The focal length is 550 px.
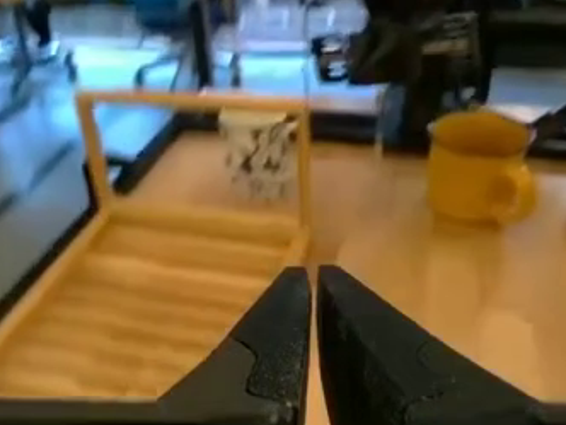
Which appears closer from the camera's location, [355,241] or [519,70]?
[355,241]

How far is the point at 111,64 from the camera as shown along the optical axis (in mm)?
3802

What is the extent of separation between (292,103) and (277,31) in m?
3.162

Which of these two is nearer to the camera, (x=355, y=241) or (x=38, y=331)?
(x=38, y=331)

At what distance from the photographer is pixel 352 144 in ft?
2.691

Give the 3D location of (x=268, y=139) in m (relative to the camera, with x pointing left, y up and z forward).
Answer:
(0.018, 0.087, 0.647)

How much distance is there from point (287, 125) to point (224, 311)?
23.7 cm

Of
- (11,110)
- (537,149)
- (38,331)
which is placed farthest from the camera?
(11,110)

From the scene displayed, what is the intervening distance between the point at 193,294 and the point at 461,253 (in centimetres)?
28.7

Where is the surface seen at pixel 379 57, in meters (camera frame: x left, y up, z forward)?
(-0.096, 0.156, 0.554)

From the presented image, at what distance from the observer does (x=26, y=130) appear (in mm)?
3076

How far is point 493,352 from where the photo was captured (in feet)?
1.612

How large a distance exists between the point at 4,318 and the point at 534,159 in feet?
2.221

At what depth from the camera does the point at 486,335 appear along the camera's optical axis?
50.6 cm

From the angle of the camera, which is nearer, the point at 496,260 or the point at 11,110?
the point at 496,260

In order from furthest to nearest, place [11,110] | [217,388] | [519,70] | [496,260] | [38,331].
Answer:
[11,110] > [519,70] > [496,260] > [38,331] > [217,388]

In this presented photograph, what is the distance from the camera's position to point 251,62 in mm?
3454

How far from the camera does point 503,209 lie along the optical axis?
0.618 meters

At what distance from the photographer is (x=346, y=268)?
0.588m

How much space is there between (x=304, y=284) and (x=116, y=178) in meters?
0.690

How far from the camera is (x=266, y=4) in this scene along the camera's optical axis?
342.9 centimetres

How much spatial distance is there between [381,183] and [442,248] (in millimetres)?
146

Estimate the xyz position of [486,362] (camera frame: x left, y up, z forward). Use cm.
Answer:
(-17.2, -12.7, 48.1)
